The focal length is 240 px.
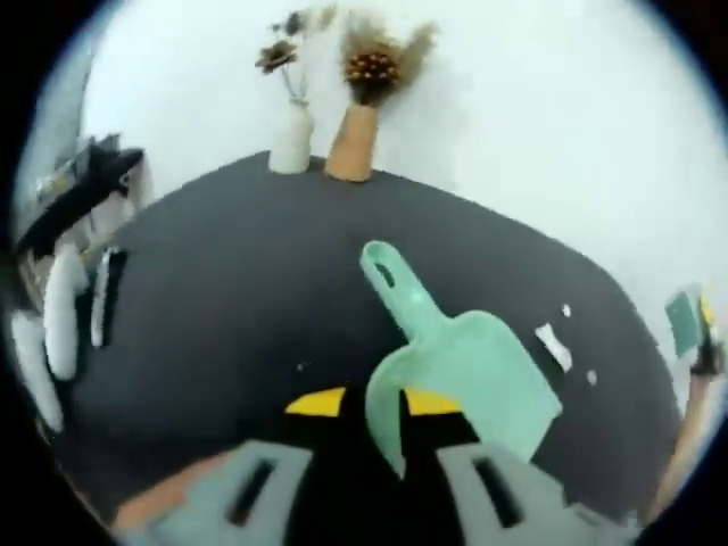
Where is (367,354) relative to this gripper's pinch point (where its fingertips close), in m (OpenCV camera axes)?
(-0.003, 0.002, 0.030)

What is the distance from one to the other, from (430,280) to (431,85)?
17.63 inches

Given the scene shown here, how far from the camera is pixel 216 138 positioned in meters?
0.498

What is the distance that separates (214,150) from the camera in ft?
1.715

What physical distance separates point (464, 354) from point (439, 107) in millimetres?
511

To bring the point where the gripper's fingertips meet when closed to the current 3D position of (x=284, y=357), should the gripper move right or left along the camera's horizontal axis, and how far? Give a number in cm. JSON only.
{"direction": "left", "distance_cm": 5.4}

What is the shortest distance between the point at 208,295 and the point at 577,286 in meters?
0.560

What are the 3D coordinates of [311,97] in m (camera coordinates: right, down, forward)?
(-0.152, -0.420, 0.431)

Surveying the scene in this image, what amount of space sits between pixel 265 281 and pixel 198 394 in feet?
0.344

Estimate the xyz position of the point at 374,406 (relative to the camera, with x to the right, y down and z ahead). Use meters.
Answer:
(-0.001, 0.063, 0.103)

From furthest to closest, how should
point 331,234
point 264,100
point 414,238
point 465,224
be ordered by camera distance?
1. point 264,100
2. point 465,224
3. point 414,238
4. point 331,234

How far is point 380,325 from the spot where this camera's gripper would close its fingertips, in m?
0.054

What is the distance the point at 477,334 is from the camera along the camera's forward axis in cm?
14.4

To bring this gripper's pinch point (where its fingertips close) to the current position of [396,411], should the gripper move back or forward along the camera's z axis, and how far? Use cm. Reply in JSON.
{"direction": "back", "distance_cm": 1.8}

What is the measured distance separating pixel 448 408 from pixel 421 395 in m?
0.017

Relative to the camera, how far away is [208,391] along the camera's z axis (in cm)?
10.1

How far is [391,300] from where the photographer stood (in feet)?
0.510

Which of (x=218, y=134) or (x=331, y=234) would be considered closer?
(x=331, y=234)

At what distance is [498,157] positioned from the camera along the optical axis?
1.509 ft

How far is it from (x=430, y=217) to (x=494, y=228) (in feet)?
0.522

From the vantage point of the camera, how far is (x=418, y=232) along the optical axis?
311mm

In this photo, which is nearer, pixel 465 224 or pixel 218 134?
pixel 465 224

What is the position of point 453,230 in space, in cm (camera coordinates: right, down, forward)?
(11.9, -6.9, 34.8)

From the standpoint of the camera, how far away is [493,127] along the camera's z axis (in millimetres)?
419

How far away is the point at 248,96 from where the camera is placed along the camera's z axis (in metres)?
0.423

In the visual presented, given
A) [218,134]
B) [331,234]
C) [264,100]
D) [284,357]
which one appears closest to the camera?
[284,357]

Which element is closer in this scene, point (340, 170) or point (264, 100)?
point (340, 170)
